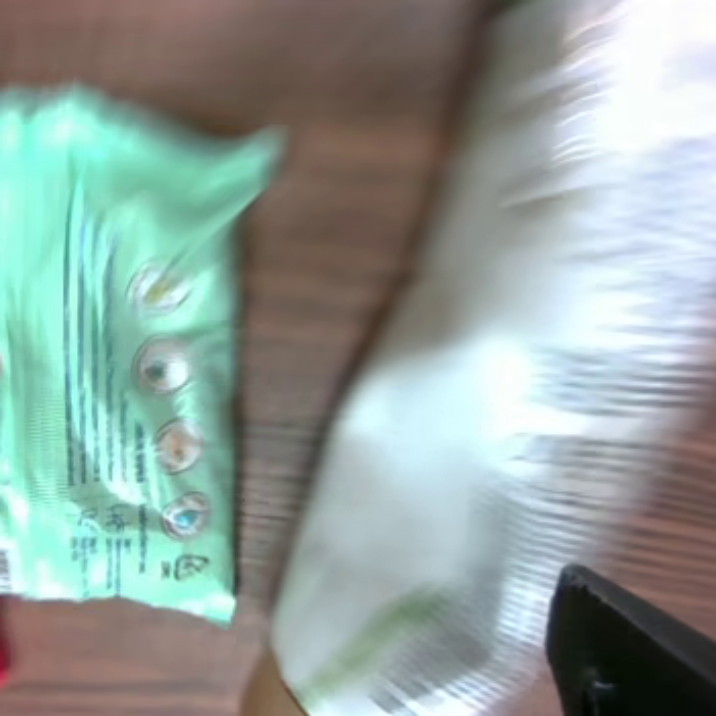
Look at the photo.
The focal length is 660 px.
The lateral and vertical move bringing the gripper in line with the green packet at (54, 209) is 1.5 inches to the left and 1.8 inches up.
